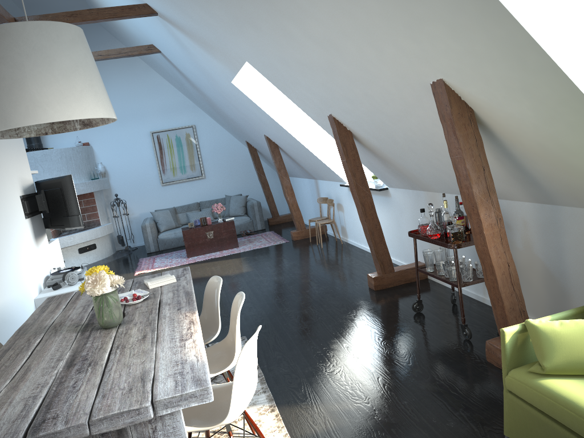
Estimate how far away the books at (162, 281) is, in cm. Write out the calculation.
Edge pixels: (146, 285), (174, 276)
True size ≈ 22.9 cm
Apparent size = sqrt((174 - 146)^2 + (285 - 276)^2) = 29 px
Focal length ≈ 510 px
Distance from the camera = focal length * true size / apparent size = 510 * 22.9 / 29 = 402.7 cm
